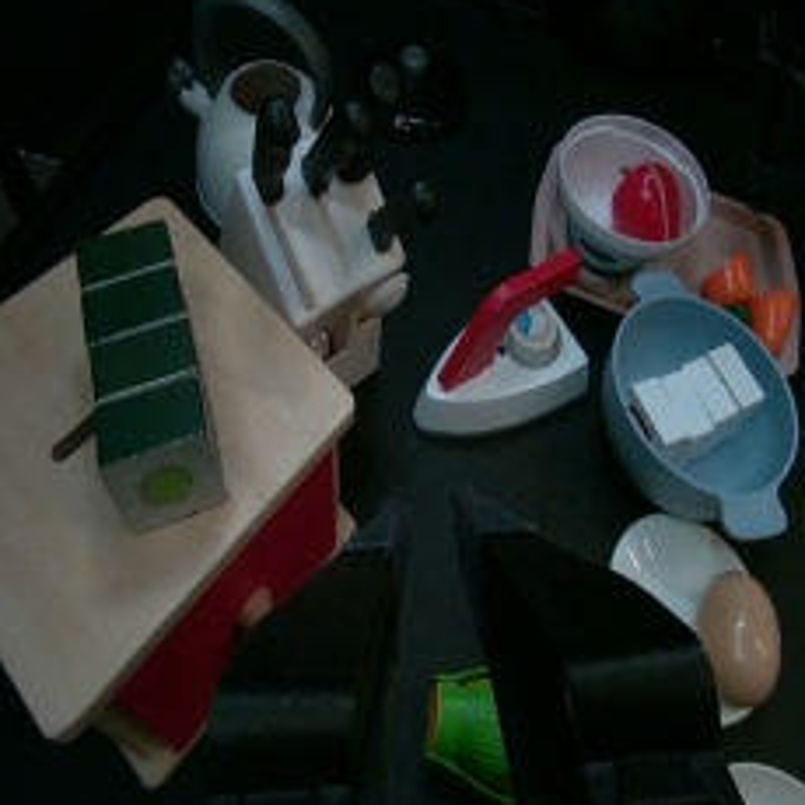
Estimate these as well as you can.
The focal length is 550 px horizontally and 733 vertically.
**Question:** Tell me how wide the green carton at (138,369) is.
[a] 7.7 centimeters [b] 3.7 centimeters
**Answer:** [b]

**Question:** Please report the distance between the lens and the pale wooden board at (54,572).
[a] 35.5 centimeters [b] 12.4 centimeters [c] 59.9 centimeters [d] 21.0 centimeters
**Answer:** [d]

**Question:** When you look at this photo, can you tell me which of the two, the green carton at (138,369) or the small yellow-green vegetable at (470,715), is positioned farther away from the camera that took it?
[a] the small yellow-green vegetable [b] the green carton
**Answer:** [a]

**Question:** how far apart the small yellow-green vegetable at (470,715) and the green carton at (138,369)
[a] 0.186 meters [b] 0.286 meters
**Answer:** [a]

